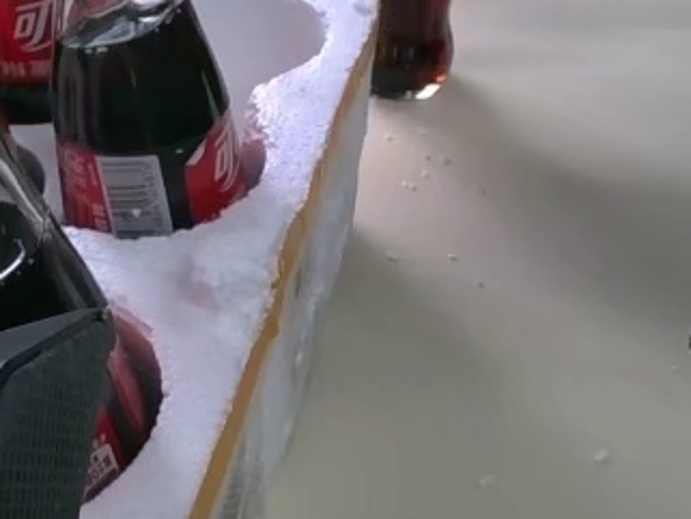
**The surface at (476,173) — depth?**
397 mm.

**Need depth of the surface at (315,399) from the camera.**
291 mm.

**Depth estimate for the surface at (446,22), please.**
436 mm.

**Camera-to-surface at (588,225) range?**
368 mm.

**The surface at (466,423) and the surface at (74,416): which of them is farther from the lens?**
The surface at (466,423).

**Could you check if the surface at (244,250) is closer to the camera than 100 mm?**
No.

